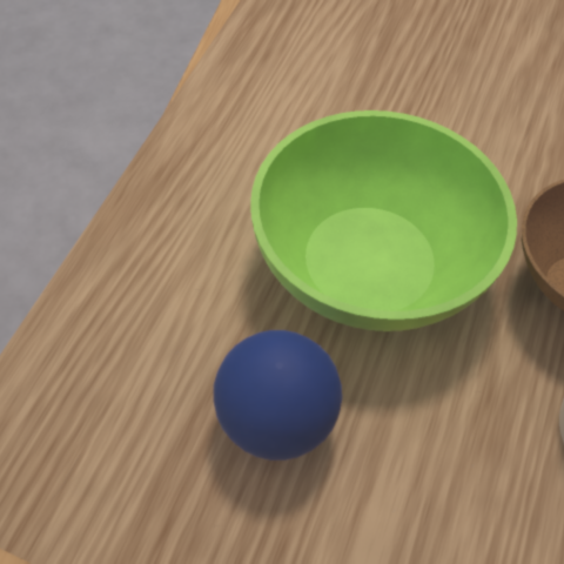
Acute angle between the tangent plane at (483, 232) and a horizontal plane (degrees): 63
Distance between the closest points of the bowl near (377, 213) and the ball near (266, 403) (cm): 1.7
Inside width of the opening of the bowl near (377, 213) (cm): 14.1
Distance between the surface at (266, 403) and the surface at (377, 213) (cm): 18.6
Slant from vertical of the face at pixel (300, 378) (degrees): 68
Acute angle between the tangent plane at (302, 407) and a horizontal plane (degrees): 39
